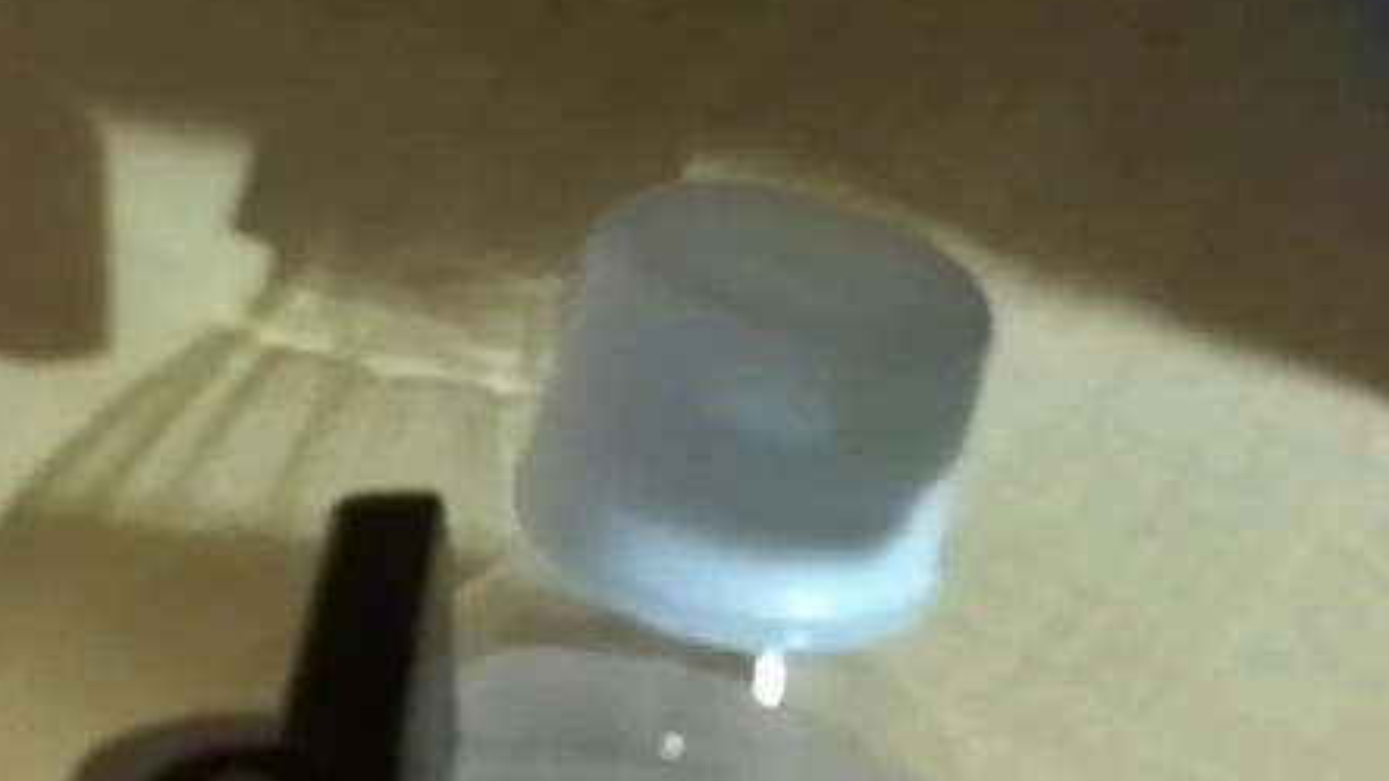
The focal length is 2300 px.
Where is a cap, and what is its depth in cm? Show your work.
Position in the image: (769, 365)
Opposite edges: (697, 641), (818, 202)
Apparent span = sqrt((818 - 697)^2 + (641 - 202)^2) = 455 px
Physical span ≈ 3.5 cm
Depth = focal length * physical span / apparent span = 2300 * 3.5 / 455 = 17.7 cm
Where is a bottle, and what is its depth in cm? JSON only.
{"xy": [700, 600], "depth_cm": 17.1}
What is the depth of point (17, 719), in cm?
21.4
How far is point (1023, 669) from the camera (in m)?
0.231
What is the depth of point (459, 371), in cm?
20.6
